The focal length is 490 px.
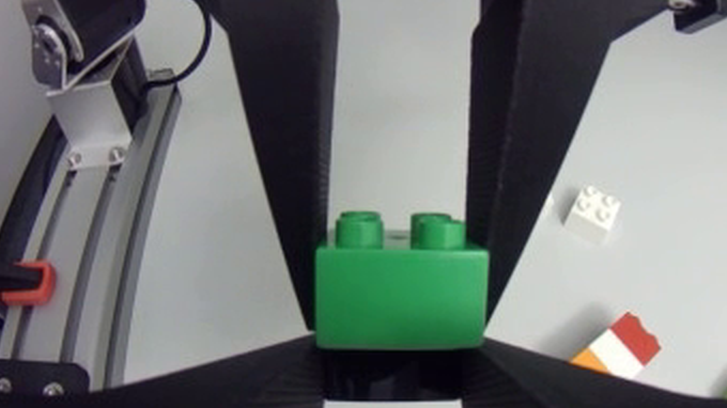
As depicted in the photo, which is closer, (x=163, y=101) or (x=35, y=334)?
(x=35, y=334)

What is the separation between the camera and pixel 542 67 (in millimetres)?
80

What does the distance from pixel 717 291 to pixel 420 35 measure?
380 mm

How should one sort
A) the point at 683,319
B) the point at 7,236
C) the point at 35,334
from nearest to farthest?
1. the point at 35,334
2. the point at 683,319
3. the point at 7,236

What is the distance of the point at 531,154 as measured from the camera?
85mm

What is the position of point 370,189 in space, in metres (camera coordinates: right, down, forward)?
(0.005, -0.011, 0.355)

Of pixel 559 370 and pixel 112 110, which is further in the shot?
pixel 112 110

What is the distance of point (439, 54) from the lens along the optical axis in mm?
471

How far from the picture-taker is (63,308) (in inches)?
9.72

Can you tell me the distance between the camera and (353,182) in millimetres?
359

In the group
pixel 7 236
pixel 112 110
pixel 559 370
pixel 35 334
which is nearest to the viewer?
pixel 559 370

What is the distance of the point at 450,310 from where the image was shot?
0.088 meters

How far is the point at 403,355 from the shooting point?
9.8 centimetres

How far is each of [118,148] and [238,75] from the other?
0.290m

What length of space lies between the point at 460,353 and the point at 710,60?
24.90 inches

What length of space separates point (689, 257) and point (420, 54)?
0.315 meters

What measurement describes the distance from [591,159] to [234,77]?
33.5 cm

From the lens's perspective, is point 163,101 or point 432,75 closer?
point 163,101

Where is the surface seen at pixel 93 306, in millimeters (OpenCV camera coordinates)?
(-159, 58, 249)

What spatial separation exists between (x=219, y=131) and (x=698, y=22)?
36.7 centimetres

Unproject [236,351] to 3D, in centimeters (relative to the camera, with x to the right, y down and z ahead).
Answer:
(-7.7, 8.7, 27.4)

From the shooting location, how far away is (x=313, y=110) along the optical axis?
0.083 meters

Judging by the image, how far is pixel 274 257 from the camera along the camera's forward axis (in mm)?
317
